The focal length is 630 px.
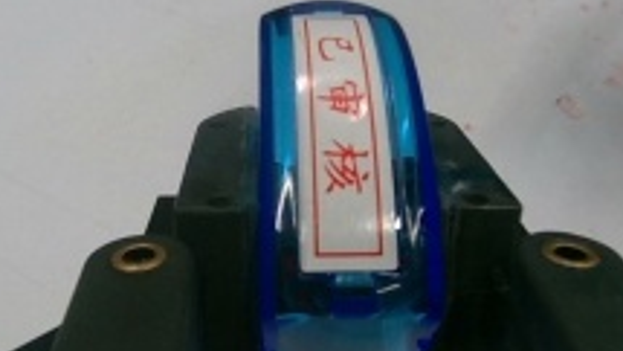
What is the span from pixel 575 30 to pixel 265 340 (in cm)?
27.8

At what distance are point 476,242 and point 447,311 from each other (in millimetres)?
11

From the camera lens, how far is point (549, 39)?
30.4 centimetres

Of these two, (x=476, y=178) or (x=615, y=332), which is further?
(x=476, y=178)

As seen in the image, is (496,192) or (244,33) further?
(244,33)

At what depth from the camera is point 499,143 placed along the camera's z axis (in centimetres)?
25.9

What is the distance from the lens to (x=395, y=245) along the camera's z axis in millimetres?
80

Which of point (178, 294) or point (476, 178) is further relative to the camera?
point (476, 178)

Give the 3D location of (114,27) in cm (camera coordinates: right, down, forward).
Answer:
(-9.7, -7.3, 31.0)

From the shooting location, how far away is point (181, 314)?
64 mm

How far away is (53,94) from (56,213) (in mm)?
69

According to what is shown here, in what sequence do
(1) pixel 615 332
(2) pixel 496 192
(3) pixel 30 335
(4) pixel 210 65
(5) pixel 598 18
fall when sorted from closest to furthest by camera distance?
(1) pixel 615 332, (2) pixel 496 192, (3) pixel 30 335, (4) pixel 210 65, (5) pixel 598 18

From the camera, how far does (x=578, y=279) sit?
7.2 cm

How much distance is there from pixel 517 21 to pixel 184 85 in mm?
163

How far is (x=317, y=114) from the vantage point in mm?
82

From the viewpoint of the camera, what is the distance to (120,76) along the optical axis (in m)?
0.285

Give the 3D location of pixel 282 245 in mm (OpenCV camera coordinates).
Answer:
(-4, 9, 79)

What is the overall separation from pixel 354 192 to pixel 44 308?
0.166 metres

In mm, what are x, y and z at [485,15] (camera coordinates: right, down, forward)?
(85, -78, 316)

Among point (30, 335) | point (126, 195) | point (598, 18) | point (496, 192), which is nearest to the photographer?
point (496, 192)

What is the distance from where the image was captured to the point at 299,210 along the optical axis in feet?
0.260

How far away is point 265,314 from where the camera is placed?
0.258 ft

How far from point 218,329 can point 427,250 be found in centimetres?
2.9
